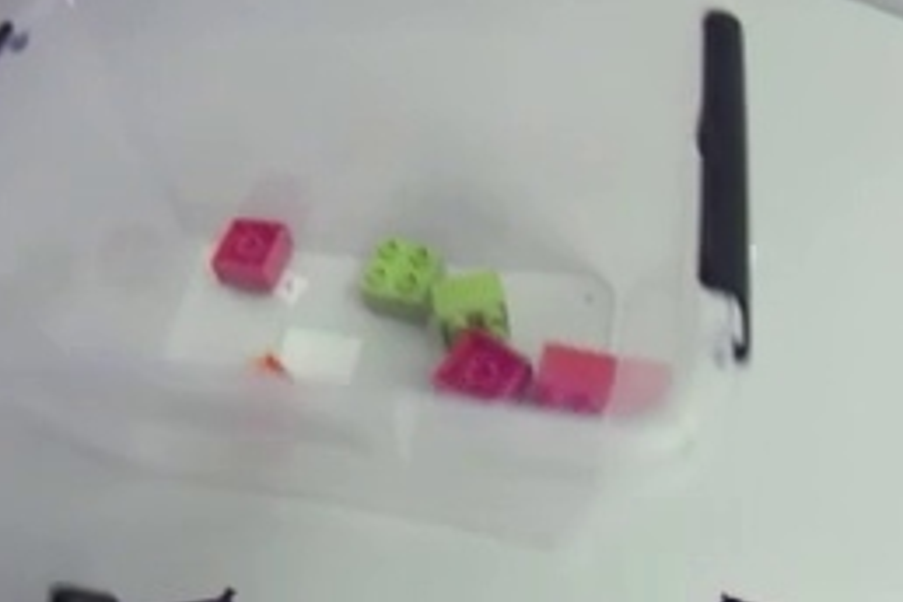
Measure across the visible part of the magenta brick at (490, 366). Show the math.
True span: about 3.9 cm
Edge pixels: (446, 357), (531, 376)
Span in pixels = sqrt((531 - 446)^2 + (376 - 357)^2) = 87 px
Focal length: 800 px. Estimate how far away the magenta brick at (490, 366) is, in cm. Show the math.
Depth = focal length * true span / span in pixels = 800 * 3.9 / 87 = 35.9 cm
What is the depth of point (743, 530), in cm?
33.3
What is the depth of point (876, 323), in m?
0.37
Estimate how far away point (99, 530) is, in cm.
35.7
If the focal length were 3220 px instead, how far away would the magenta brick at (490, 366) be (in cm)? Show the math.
Depth = focal length * true span / span in pixels = 3220 * 3.9 / 87 = 144.3 cm
